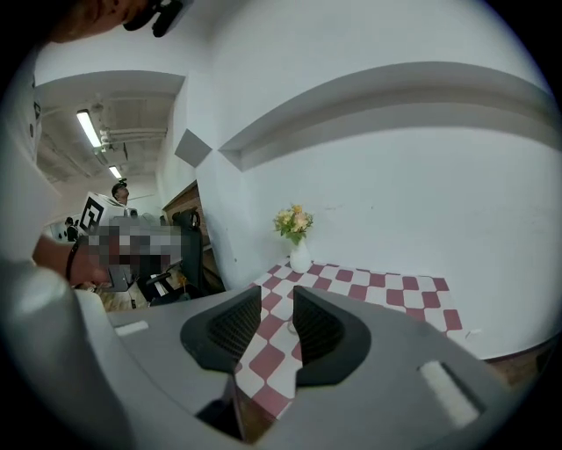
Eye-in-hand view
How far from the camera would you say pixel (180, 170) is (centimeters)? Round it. 147
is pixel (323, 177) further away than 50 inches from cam No.
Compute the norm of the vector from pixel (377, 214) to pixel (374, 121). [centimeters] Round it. 36
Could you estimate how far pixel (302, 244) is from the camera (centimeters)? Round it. 58
